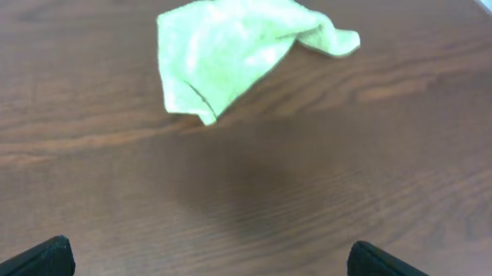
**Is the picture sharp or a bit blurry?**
The picture is a bit soft and blurry, with little fine detail in the wood grain.

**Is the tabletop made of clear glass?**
No, the tabletop is brown with a wood grain look, not clear glass.

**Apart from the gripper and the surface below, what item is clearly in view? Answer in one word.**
Cloth

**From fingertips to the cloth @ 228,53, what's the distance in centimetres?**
28.5

